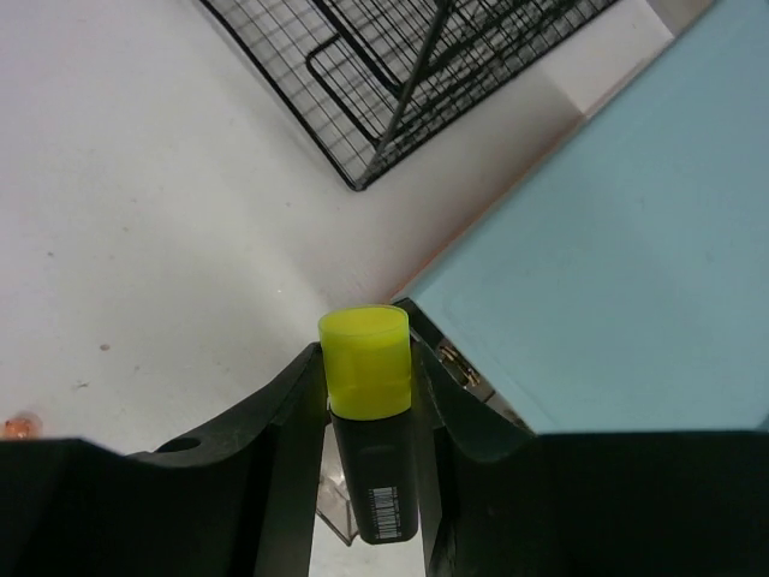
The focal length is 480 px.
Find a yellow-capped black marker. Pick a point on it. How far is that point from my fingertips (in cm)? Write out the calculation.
Where the fingertips would meet: at (370, 353), depth ≈ 14.9 cm
Yellow-capped black marker: at (364, 339), depth ≈ 12.9 cm
Forward = object depth - fingertip depth = 12.9 - 14.9 = -2.0 cm
Right of the fingertips ≈ -0.1 cm
Down from the fingertips ≈ -0.6 cm
Straight-line distance = √(forward² + right² + down²) = √((-2.0)² + (-0.1)² + (-0.6)²) = 2.1 cm
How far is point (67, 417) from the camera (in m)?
0.30
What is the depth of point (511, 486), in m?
0.04
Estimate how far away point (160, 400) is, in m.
0.31
